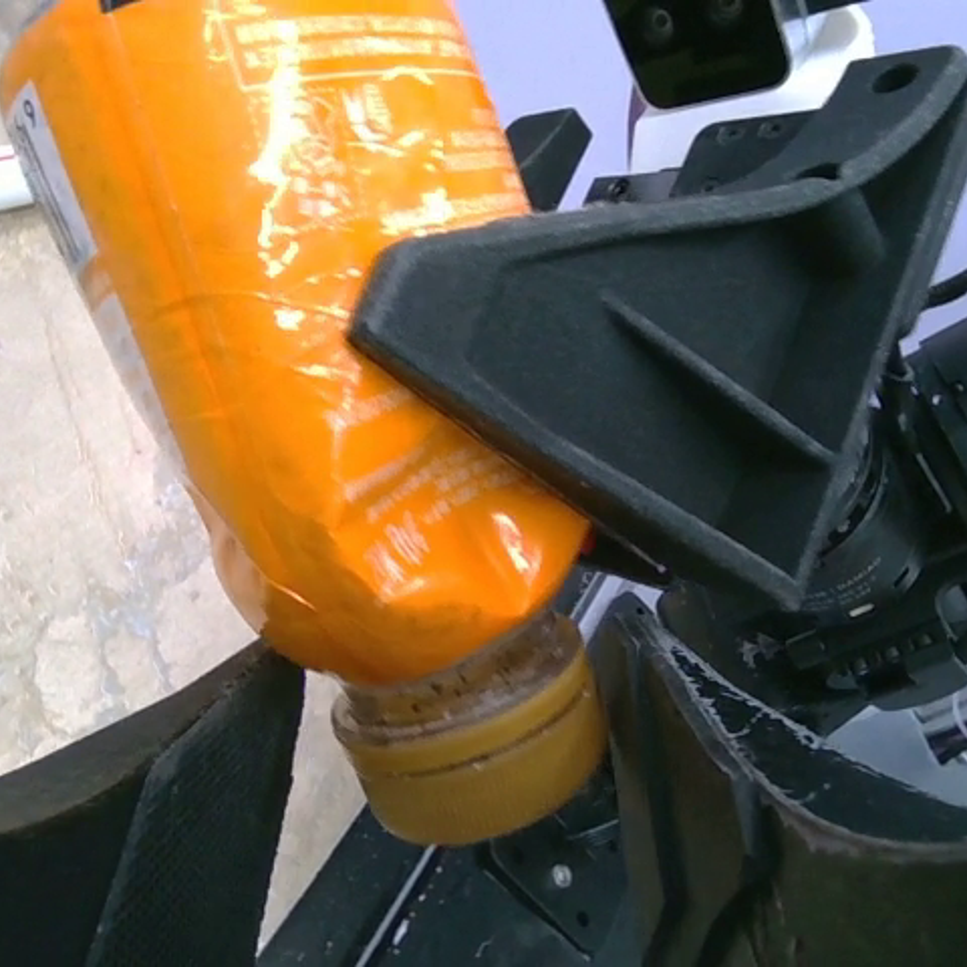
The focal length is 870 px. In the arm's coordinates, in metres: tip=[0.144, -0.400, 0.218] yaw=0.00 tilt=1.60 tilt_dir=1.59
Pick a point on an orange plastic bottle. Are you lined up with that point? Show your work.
Orange plastic bottle: at (252, 135)
Where the gripper would land, going straight down: (468, 631)
Gap right in the image ≈ -0.066 m
Gap up in the image ≈ 0.009 m
Image right, in the arm's axes = (cos(yaw), sin(yaw)) = (cos(0.00), sin(0.00)) = (1.000, 0.000)
Image up, in the arm's axes = (-sin(yaw), cos(yaw)) = (0.000, 1.000)
Move = gap right × image right + gap up × image up = -0.066 × (1.000, 0.000) + 0.009 × (0.000, 1.000) = (-0.066, 0.009) m
Goal = tip + move = (0.144, -0.400) + (-0.066, 0.009) = (0.078, -0.391) m
Length of the move = √((-0.066)² + 0.009²) = 0.067 m
Lined up (within 0.02 m)? 0.067 ≥ 0.02, so no
